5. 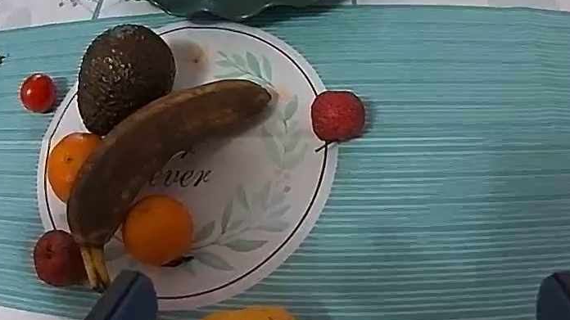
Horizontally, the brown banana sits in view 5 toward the left.
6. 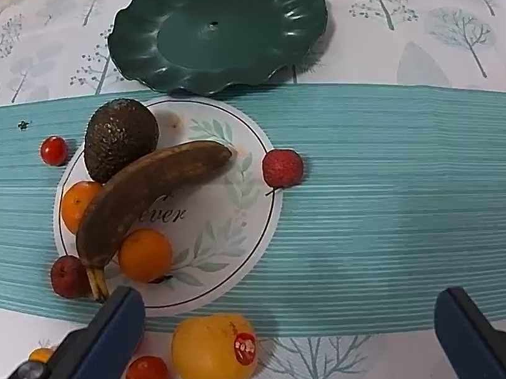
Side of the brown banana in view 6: left.
